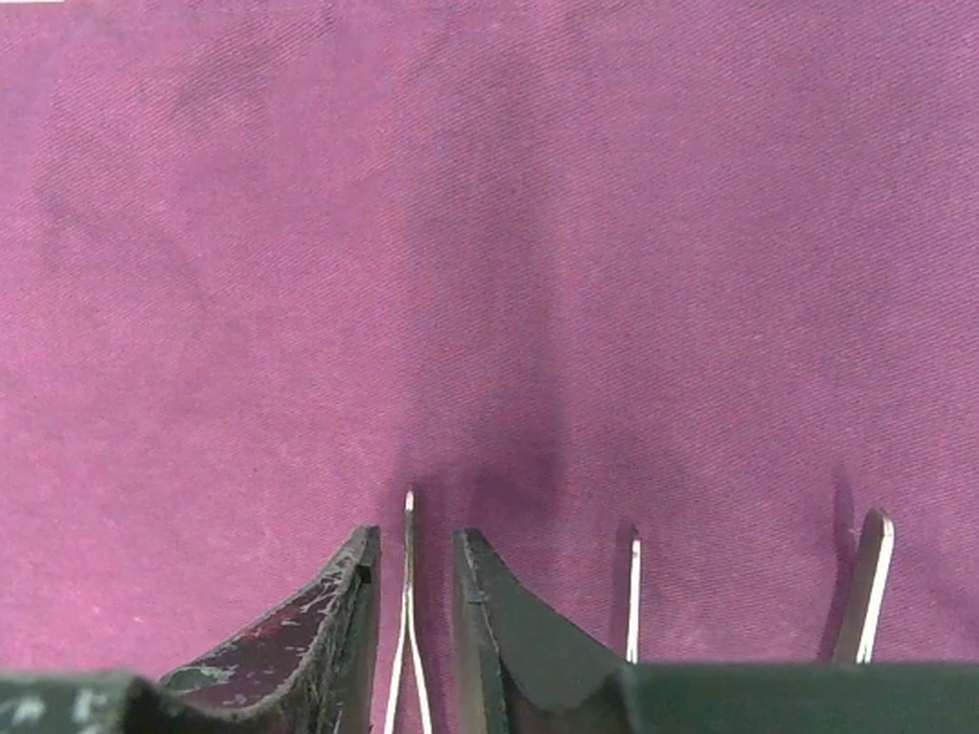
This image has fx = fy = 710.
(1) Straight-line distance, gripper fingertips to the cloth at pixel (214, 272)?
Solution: Around 73 mm, I'd say.
